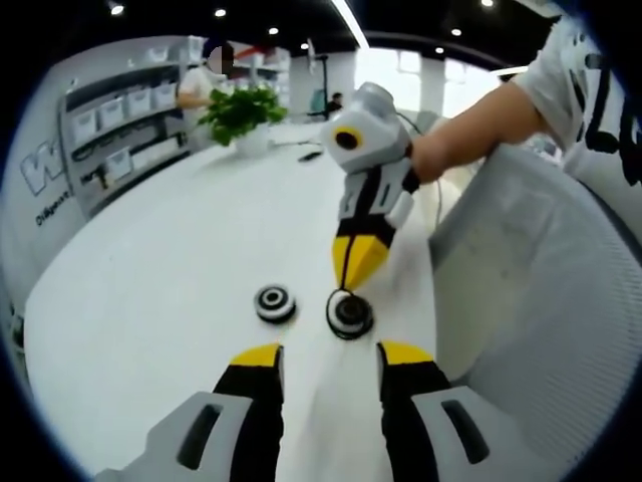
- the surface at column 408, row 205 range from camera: 17.4 cm
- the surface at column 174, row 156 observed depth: 179.4 cm
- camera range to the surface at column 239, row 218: 37.0 cm
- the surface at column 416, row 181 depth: 18.4 cm
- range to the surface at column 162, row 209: 44.0 cm
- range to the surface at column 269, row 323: 20.1 cm
